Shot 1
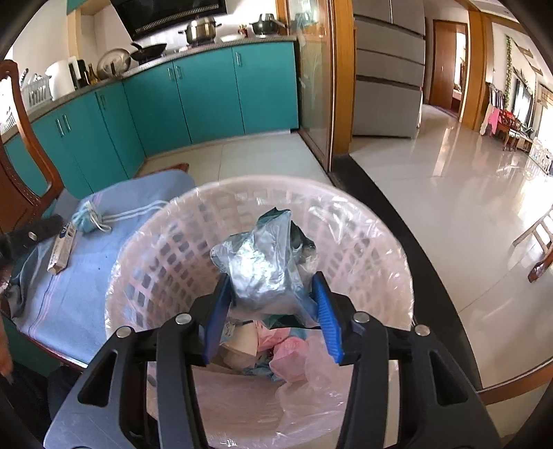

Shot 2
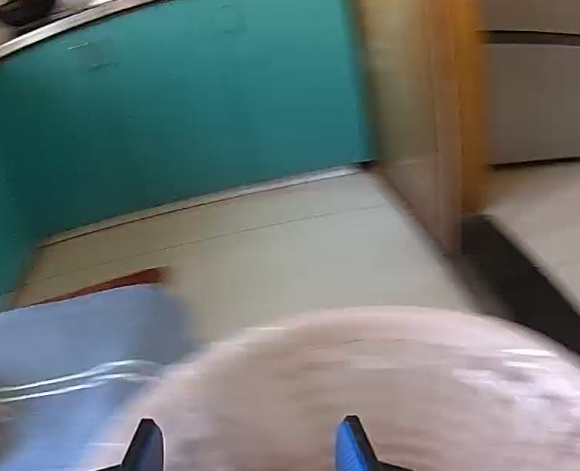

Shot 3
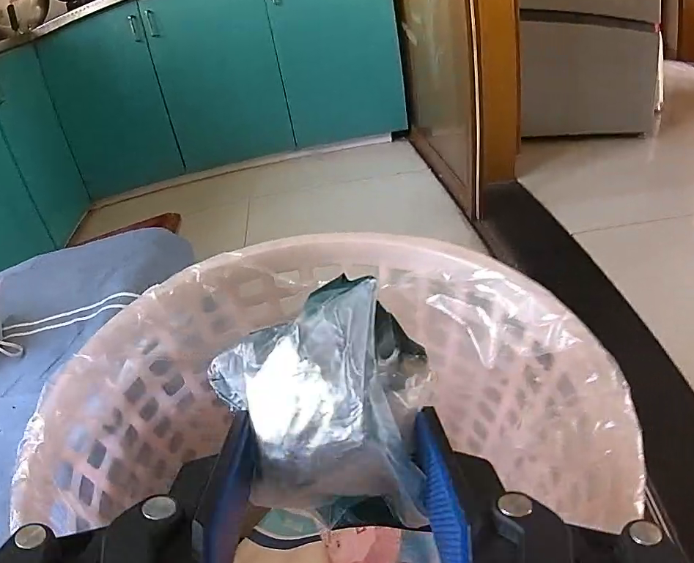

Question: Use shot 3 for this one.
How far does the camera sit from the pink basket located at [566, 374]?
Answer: 19.6 cm

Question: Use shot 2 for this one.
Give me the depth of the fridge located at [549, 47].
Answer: 137.9 cm

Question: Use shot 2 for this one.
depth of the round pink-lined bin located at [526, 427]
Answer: 22.9 cm

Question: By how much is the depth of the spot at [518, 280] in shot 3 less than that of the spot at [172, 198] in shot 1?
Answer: 10.5 cm

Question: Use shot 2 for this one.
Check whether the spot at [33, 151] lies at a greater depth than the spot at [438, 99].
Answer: Yes

